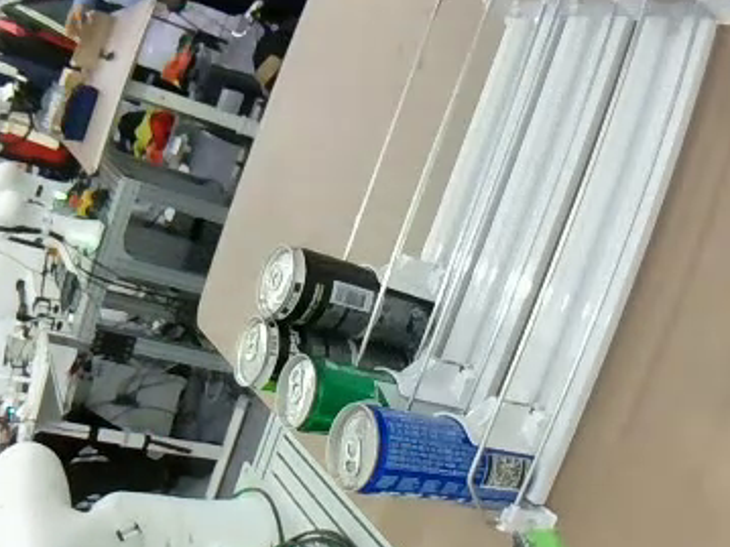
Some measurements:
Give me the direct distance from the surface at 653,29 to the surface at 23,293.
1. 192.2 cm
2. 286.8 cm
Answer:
2
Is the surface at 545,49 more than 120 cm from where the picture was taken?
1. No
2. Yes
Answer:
1
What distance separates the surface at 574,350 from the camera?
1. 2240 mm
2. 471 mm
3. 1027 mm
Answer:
2
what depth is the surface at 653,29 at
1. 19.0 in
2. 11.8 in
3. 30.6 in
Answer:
1
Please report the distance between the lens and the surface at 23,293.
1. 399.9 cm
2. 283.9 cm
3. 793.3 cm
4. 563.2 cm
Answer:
2
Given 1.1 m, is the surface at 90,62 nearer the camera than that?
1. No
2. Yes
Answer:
1
